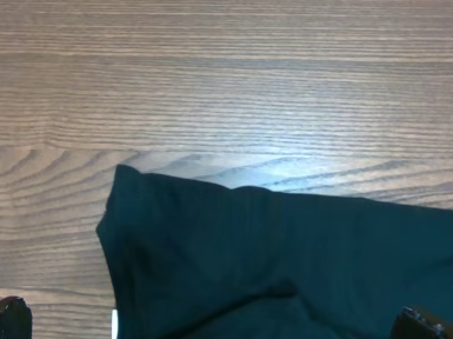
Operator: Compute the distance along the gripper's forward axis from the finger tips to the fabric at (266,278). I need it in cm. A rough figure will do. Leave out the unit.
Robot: 18
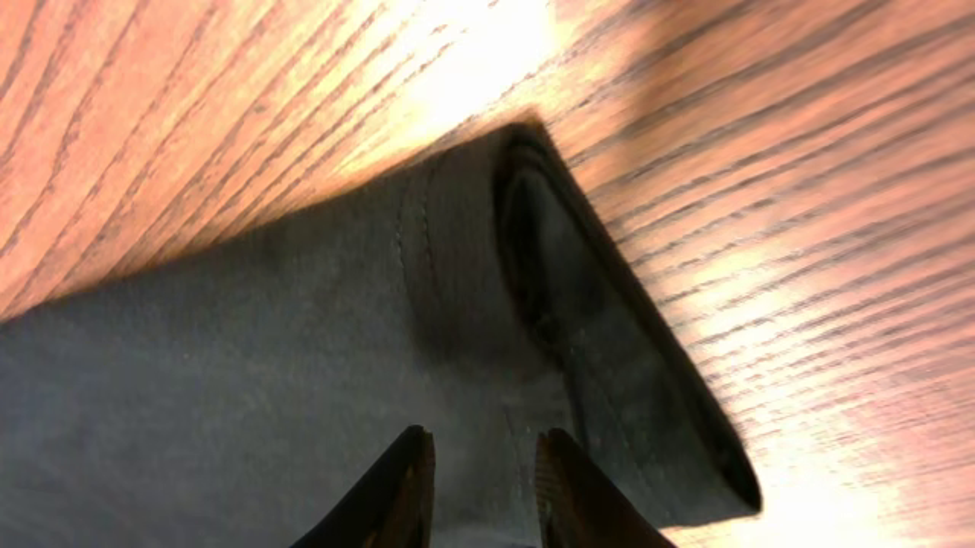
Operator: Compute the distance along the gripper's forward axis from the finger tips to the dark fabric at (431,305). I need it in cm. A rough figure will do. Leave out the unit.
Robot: 4
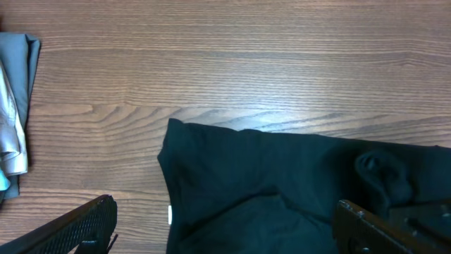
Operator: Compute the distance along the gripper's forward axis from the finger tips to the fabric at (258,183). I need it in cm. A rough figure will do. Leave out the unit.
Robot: 18
